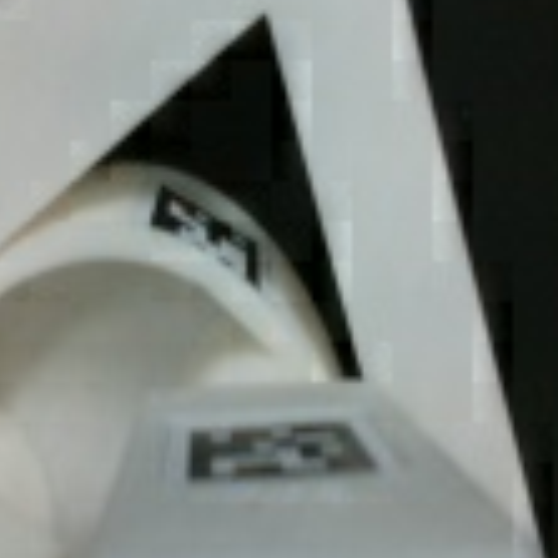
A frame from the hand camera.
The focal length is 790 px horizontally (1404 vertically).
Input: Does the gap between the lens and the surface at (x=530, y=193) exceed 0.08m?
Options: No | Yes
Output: Yes
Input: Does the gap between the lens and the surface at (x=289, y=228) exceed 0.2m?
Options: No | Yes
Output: No
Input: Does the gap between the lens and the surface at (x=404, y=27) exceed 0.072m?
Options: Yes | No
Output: Yes
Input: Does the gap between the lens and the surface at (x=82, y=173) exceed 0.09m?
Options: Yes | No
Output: Yes
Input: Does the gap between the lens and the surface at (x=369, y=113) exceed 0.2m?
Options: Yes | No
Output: No
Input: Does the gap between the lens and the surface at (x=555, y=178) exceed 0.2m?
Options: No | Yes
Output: No
